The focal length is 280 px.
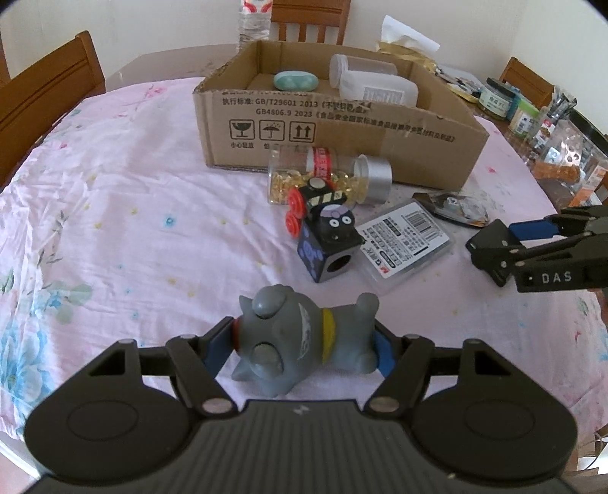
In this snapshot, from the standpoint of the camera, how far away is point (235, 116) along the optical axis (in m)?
0.20

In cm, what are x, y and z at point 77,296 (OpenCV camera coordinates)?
(-15.8, 2.9, 15.3)

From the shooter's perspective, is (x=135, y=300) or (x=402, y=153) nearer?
(x=135, y=300)

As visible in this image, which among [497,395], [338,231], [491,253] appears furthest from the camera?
[491,253]

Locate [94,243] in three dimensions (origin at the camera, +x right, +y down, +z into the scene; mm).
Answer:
(-162, -10, 179)

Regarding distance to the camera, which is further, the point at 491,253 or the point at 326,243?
the point at 491,253

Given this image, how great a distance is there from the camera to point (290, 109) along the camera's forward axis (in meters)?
0.19

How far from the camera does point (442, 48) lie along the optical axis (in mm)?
992

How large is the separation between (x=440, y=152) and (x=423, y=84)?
0.618ft

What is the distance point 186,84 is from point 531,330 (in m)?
0.52

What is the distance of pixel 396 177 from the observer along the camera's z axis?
0.783 ft

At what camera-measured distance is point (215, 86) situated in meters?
0.21

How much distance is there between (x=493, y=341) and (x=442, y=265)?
2.86 inches

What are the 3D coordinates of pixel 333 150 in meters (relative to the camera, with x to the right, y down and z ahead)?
(0.023, -0.076, 0.195)

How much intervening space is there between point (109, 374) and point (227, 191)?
0.18 metres

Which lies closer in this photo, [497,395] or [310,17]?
[497,395]

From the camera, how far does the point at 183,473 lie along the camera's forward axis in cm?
3.6

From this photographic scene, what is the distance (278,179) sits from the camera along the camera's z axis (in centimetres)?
19.0

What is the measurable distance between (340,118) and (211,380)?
0.19 meters

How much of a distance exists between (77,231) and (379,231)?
0.24 metres

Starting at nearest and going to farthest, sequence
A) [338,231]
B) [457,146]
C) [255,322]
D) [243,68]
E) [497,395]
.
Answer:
[497,395] → [255,322] → [338,231] → [457,146] → [243,68]

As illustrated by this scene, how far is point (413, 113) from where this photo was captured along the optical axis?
18.4 cm

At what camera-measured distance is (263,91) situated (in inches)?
7.08
